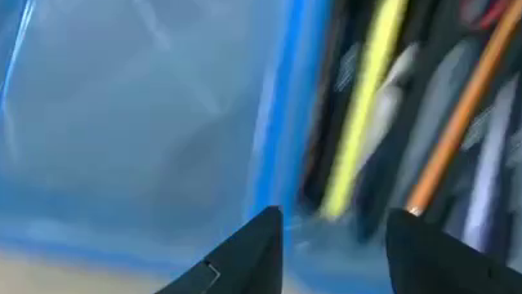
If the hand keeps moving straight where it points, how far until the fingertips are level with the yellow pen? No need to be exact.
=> 12 cm
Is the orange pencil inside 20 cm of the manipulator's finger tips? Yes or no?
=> yes
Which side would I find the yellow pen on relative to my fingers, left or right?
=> right
